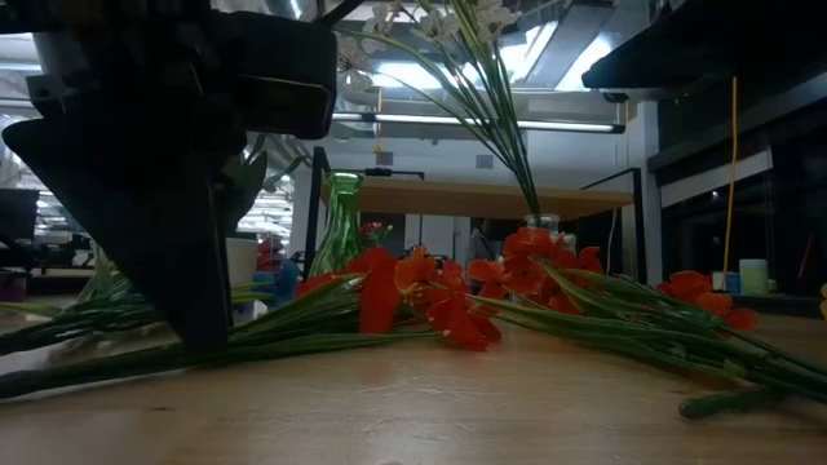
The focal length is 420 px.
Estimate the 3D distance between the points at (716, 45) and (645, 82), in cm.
5.8
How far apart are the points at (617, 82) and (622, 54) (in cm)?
4.1
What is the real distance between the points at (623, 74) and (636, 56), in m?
0.012
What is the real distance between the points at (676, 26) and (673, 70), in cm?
2.5
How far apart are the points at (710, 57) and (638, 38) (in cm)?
4.1
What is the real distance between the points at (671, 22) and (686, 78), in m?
0.066
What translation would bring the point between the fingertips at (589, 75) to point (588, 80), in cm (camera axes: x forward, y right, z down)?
1.4, 0.5, -0.1
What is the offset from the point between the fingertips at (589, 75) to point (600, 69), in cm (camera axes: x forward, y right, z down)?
-1.9, -0.1, 0.3
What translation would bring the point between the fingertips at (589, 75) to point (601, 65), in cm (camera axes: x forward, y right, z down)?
-2.0, -0.1, 0.1
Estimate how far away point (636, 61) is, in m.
0.264
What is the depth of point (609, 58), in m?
0.270
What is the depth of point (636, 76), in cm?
26.6
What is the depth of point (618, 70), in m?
0.269
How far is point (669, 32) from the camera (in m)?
0.254
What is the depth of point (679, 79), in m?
0.300
